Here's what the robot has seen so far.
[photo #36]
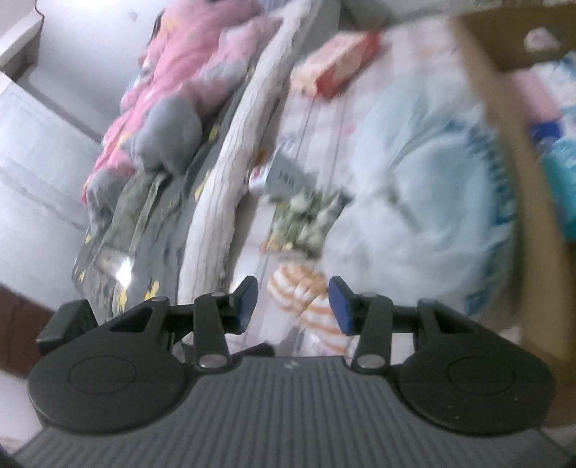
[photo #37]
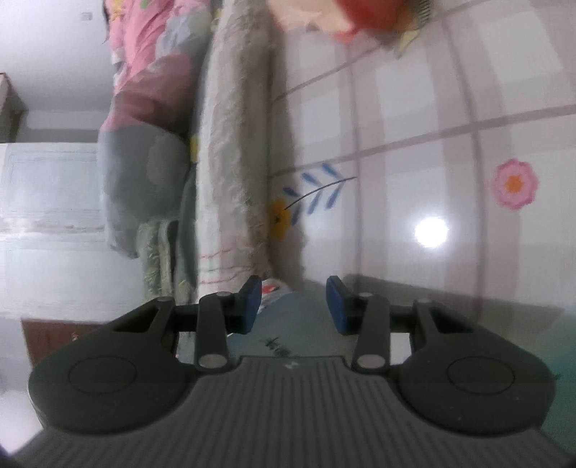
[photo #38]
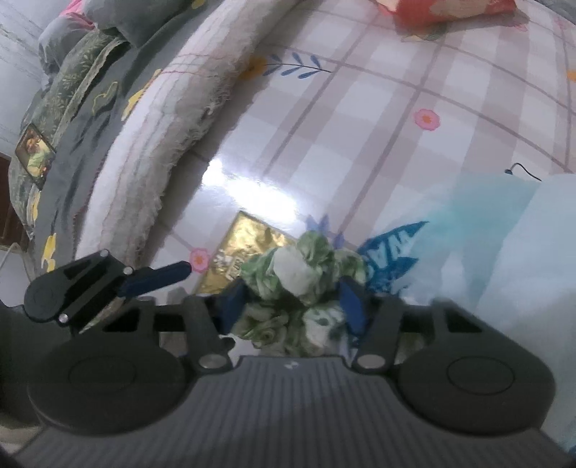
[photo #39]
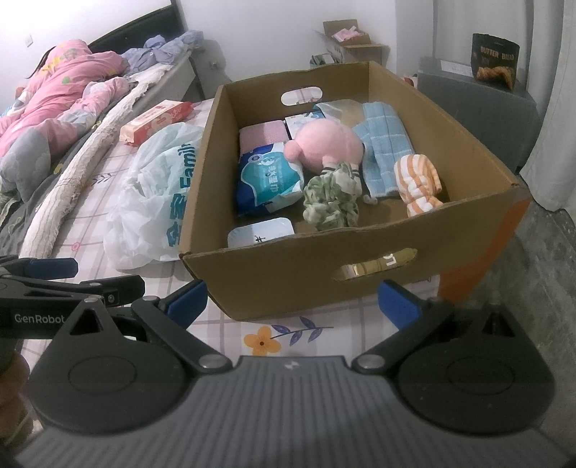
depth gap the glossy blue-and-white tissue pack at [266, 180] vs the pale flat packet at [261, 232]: 7.3 centimeters
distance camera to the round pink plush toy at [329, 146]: 33.4 centimeters
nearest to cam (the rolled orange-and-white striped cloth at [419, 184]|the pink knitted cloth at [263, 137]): the rolled orange-and-white striped cloth
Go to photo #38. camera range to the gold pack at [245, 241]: 20.1 centimeters
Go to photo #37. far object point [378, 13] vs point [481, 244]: point [378, 13]
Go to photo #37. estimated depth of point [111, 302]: 230.9 centimeters
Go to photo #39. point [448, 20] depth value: 93.5 centimeters
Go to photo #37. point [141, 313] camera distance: 7.4 centimeters
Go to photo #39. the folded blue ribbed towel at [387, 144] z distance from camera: 34.9 centimeters
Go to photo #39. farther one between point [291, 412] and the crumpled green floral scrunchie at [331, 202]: the crumpled green floral scrunchie at [331, 202]
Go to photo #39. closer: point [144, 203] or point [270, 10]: point [144, 203]
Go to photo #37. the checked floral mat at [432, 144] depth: 10.4 centimeters
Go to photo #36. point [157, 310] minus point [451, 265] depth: -5.9 centimeters
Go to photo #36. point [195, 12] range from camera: 119.4 centimeters
